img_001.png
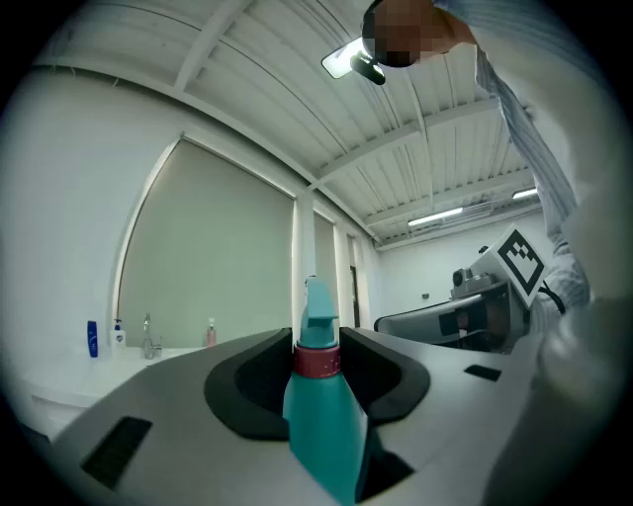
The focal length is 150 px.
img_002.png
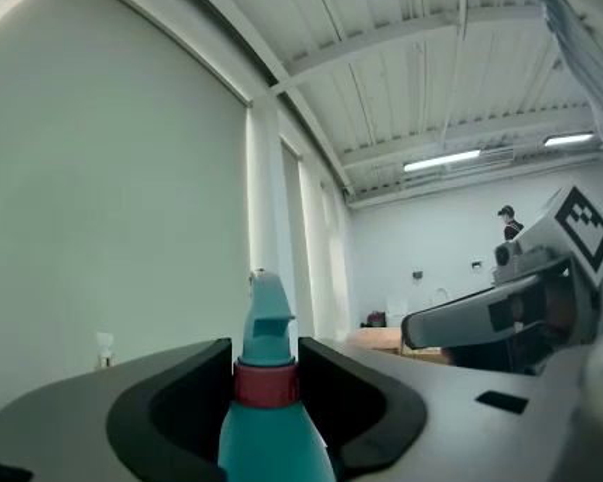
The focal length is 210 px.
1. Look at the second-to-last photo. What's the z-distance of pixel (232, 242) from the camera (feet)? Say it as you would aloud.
Four feet
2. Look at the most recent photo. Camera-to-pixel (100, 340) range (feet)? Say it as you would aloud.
One foot
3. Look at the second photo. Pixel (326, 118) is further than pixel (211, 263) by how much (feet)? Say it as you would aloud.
Four feet
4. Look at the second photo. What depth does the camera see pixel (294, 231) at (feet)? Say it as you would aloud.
Seven feet
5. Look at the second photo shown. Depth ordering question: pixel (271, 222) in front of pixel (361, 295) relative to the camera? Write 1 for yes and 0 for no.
1
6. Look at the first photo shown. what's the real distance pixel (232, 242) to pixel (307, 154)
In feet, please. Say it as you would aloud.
Five feet
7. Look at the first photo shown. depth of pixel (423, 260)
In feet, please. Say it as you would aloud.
Eleven feet
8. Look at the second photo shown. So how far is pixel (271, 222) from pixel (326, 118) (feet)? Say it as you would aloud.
Six feet
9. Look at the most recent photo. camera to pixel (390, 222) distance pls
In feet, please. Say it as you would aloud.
Thirteen feet
